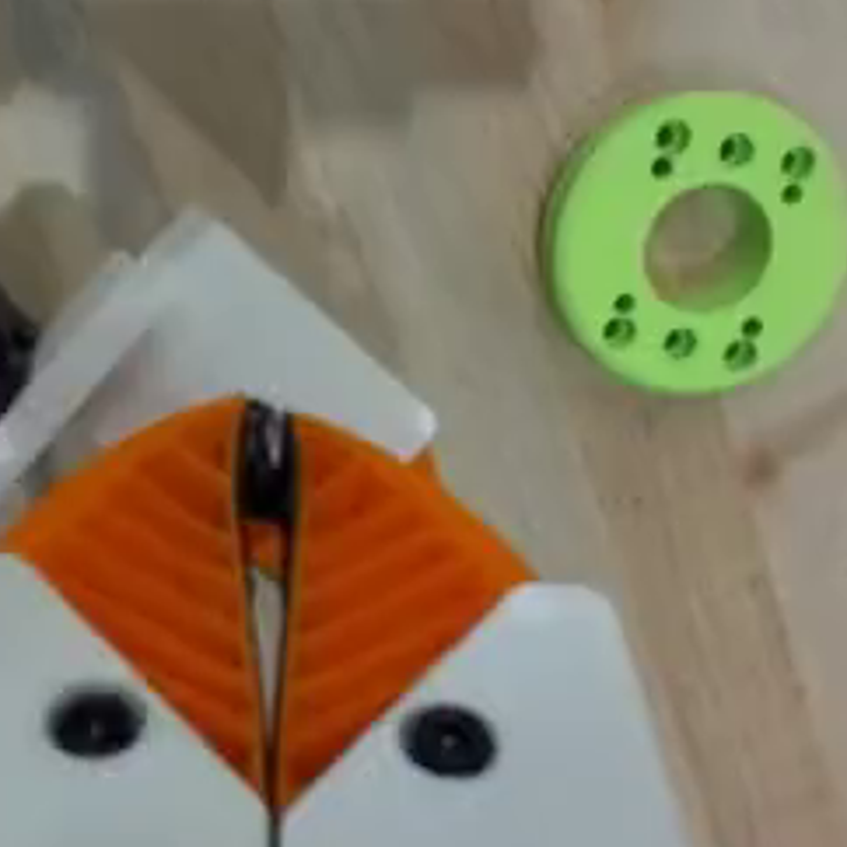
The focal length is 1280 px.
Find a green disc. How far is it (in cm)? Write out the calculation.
Location: (687, 323)
Endpoints: (696, 92), (696, 393)
Span in the image = 393 - 92 = 301 px
True span ~ 8.7 cm
Depth = focal length * true span / span in the image = 1280 * 8.7 / 301 = 37.0 cm
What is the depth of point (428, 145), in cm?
37.5
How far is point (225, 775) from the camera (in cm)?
13.1
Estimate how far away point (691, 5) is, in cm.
37.0
